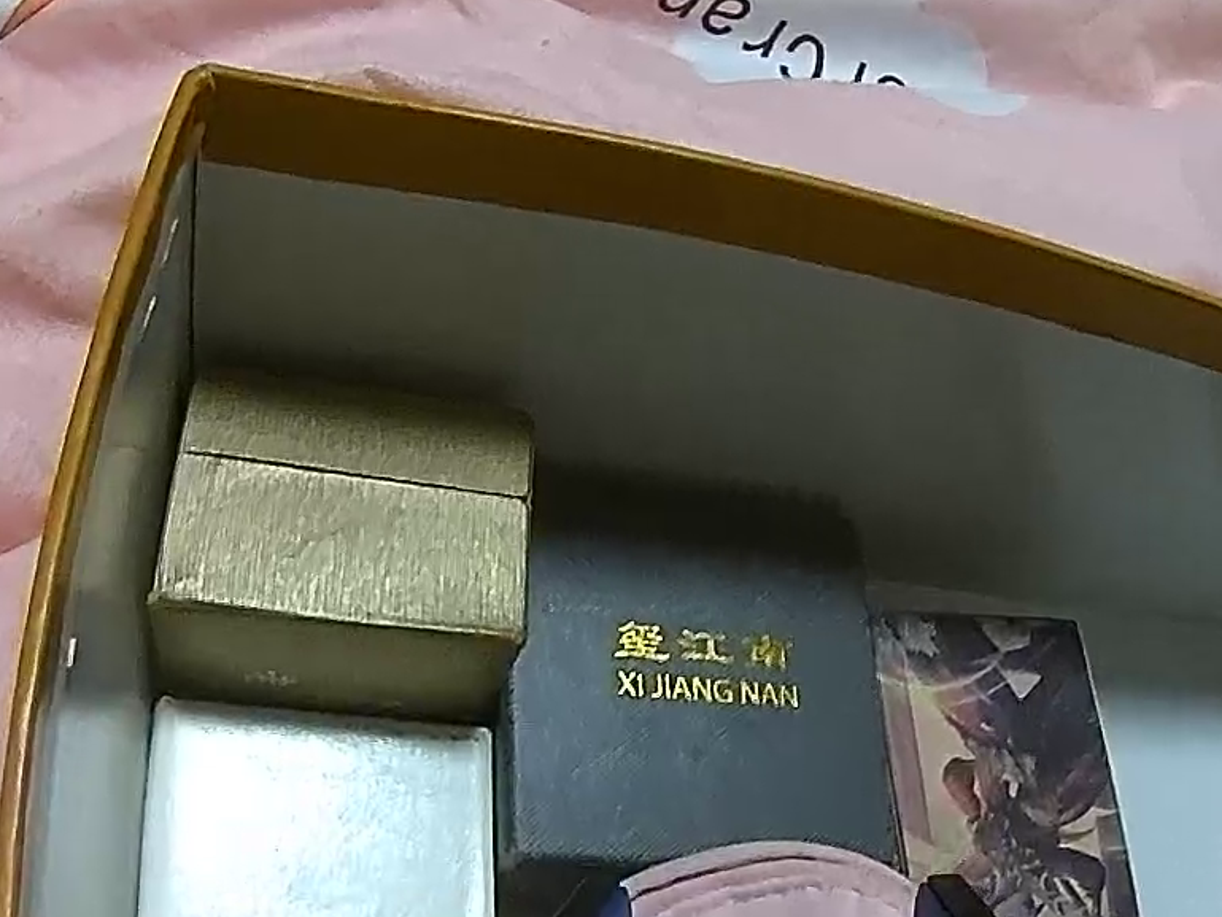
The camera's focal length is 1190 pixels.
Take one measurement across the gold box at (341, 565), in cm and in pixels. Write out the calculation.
Real size ≈ 5.3 cm
Edge pixels: (327, 710), (359, 390)
Size in the image = √((359 - 327)² + (710 - 390)²) = 322 px
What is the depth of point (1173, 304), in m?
0.193
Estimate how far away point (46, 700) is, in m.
0.101
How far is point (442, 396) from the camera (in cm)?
19.6
